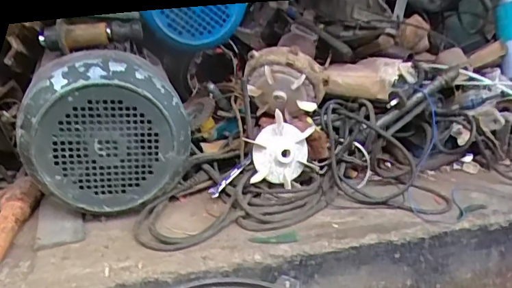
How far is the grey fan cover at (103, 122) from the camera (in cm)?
67.5
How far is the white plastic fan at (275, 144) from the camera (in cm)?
71.3
